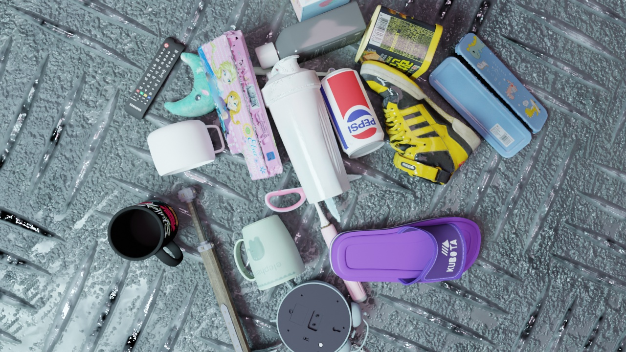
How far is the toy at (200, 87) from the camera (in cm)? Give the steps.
Opposite edges: (189, 52), (189, 117)
Real span parallel to the image plane ≈ 10.7 cm
Span in the image = 117 - 52 = 65 px
Focal length ≈ 450 px
Depth = focal length · real span / span in the image = 450 · 10.7 / 65 = 74.1 cm
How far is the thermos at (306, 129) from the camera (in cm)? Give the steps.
Opposite edges: (281, 59), (327, 198)
Real span parallel to the image plane ≈ 23.1 cm
Span in the image = √((327 - 281)² + (198 - 59)²) = 146 px
Depth = focal length · real span / span in the image = 450 · 23.1 / 146 = 71.2 cm
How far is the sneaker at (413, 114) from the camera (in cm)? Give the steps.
Opposite edges: (359, 70), (467, 159)
Real span parallel to the image plane ≈ 22.9 cm
Span in the image = √((467 - 359)² + (159 - 70)²) = 140 px
Depth = focal length · real span / span in the image = 450 · 22.9 / 140 = 73.6 cm
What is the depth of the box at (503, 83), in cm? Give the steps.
Opposite edges: (447, 57), (530, 141)
Real span parallel to the image plane ≈ 20.3 cm
Span in the image = √((530 - 447)² + (141 - 57)²) = 118 px
Depth = focal length · real span / span in the image = 450 · 20.3 / 118 = 77.4 cm
